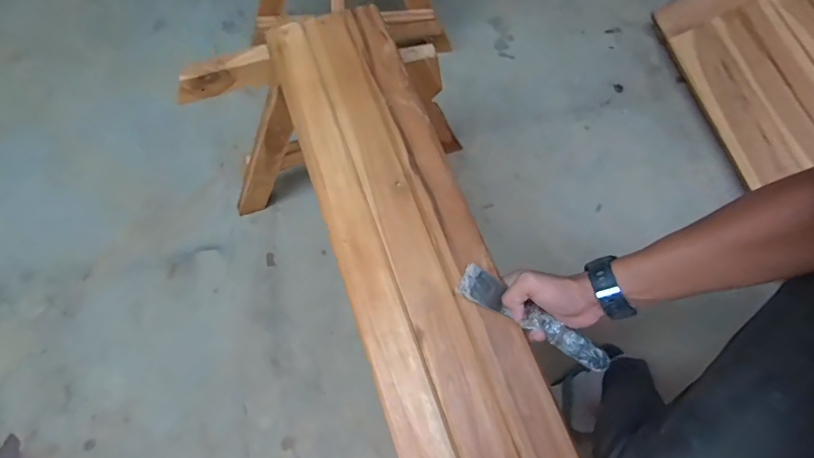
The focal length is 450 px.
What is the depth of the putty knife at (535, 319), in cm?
51.7
